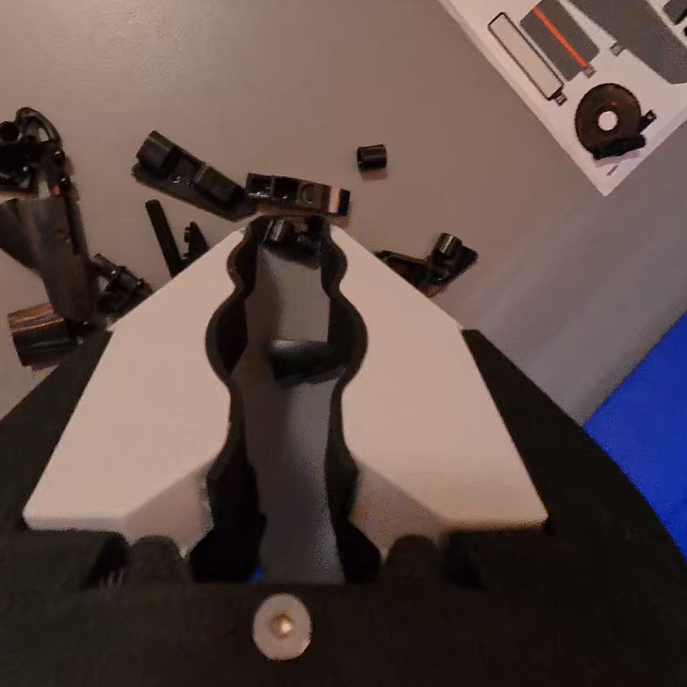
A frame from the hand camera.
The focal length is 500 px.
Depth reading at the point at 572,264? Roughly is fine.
around 7 in

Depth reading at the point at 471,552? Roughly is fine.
around 3 in

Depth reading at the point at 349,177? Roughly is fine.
around 6 in

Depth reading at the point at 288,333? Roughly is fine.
around 6 in

